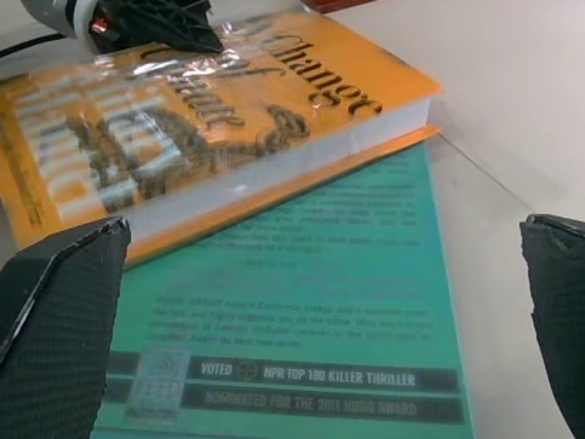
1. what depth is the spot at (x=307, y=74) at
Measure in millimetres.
Approximately 310 millimetres.
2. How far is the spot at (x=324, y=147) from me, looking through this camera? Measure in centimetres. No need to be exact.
Approximately 28 centimetres.
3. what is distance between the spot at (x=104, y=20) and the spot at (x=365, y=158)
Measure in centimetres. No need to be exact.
Approximately 21 centimetres.
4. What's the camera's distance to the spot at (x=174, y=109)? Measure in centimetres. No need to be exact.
Approximately 29 centimetres.
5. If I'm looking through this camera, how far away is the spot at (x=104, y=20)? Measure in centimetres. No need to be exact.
Approximately 37 centimetres.
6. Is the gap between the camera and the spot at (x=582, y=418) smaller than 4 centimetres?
No.
